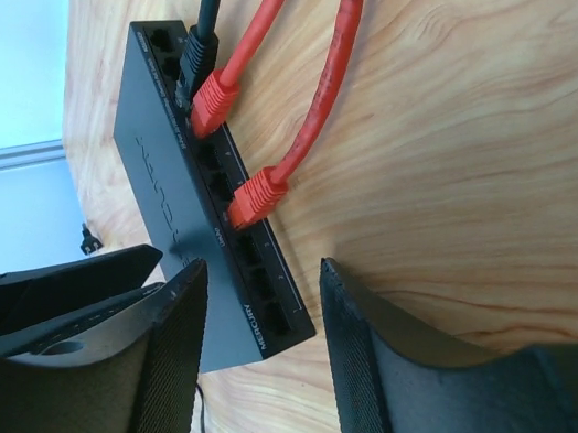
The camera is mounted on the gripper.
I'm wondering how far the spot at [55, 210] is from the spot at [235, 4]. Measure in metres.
About 0.726m

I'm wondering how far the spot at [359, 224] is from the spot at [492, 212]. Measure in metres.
About 0.045m

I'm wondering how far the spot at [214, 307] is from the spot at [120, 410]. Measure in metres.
About 0.127m

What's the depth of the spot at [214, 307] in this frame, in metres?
About 0.189m

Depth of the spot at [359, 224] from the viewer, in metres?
About 0.134m

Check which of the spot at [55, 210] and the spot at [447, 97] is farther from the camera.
The spot at [55, 210]

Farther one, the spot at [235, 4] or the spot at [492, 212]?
The spot at [235, 4]

